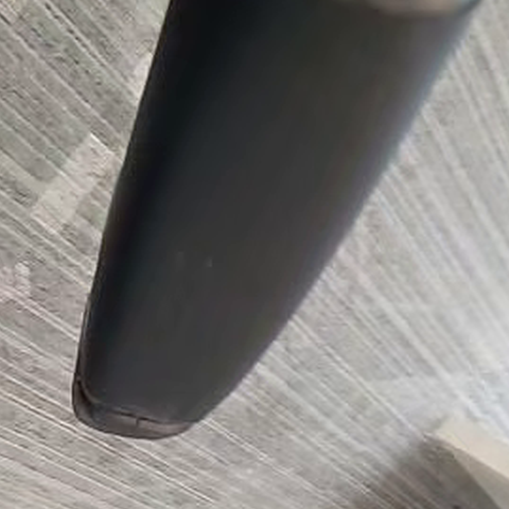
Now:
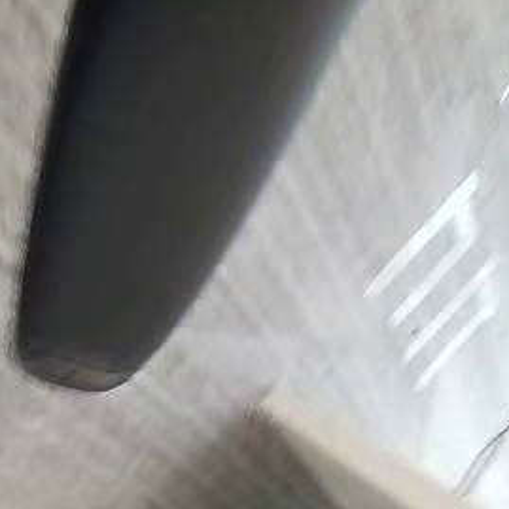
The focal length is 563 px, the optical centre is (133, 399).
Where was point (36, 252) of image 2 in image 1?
on the gripper
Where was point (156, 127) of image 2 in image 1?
on the gripper
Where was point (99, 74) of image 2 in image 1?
on the gripper
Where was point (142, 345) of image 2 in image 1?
on the gripper
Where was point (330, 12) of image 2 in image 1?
on the gripper
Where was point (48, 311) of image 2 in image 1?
on the gripper
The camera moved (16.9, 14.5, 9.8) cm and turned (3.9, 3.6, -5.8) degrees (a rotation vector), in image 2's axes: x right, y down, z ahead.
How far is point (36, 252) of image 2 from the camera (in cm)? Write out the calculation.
Match in image 1: it moves with the camera, so can't triangulate
Depth by eye ≈ 6.1 cm
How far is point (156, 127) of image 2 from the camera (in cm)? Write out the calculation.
Match in image 1: it moves with the camera, so can't triangulate
Depth by eye ≈ 5.2 cm
